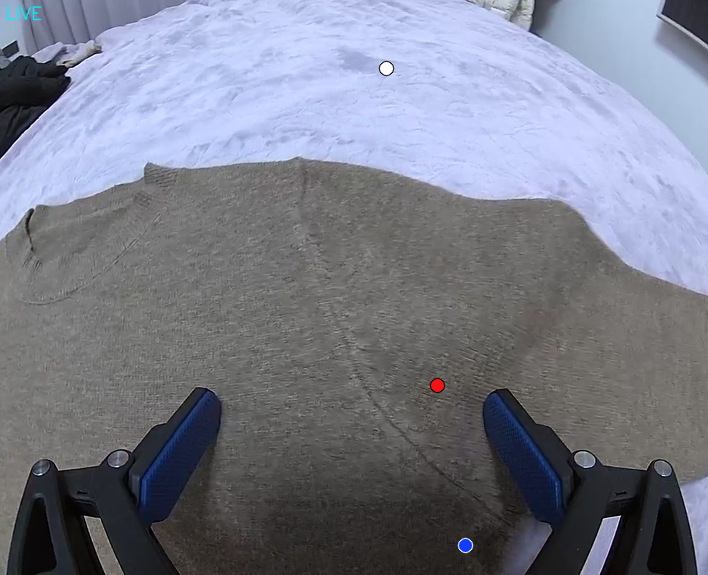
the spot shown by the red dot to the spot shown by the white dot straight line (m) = 0.266
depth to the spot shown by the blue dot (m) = 0.078
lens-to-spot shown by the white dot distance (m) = 0.238
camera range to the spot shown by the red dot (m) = 0.111
